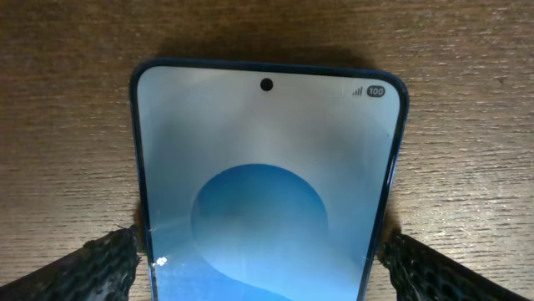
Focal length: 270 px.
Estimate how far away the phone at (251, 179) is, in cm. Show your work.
Real span ≈ 7.7 cm
Endpoints: (139, 179), (391, 179)
Span in pixels = 391 - 139 = 252 px
Distance = focal length × real span / span in pixels = 270 × 7.7 / 252 = 8.2 cm
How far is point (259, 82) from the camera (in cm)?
7.2
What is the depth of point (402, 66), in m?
0.079
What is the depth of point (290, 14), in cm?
7.5
